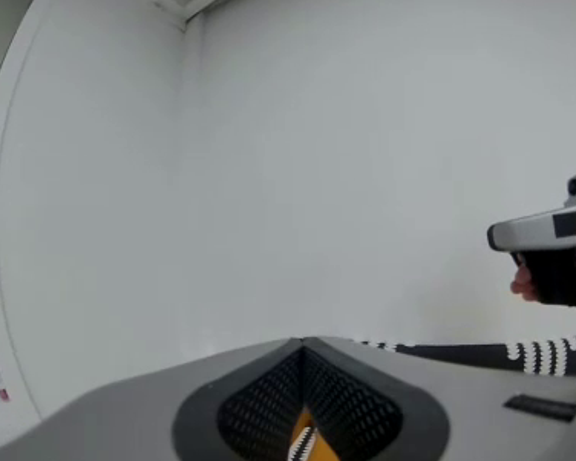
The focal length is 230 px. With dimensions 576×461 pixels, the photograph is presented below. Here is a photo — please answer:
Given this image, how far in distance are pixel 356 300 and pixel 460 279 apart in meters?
0.40

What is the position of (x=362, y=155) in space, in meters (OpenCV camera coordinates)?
(0.291, -0.294, 0.853)

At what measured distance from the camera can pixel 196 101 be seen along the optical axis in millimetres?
1292

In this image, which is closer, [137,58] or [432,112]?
[432,112]

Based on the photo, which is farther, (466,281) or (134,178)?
(134,178)

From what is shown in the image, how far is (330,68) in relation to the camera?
89.9cm

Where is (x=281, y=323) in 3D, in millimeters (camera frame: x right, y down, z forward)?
(-32, 433, 1026)

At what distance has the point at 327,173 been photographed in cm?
92.1

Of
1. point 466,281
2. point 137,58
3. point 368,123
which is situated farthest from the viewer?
point 137,58

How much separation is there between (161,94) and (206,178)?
0.62 metres

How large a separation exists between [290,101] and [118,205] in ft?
3.20

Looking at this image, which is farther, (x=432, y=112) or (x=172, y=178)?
(x=172, y=178)

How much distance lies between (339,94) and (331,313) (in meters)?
0.93

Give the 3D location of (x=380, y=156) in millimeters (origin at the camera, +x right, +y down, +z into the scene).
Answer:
(353, -280, 820)

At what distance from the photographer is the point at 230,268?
45.34 inches

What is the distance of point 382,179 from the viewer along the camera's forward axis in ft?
2.69

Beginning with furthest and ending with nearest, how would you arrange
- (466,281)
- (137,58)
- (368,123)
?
(137,58) > (368,123) > (466,281)

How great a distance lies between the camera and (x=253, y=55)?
3.569 feet

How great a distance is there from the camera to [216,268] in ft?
3.92

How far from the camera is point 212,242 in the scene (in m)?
1.21

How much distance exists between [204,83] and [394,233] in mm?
1385

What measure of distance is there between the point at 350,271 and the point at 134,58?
161.3 cm

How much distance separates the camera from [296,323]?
0.99 m
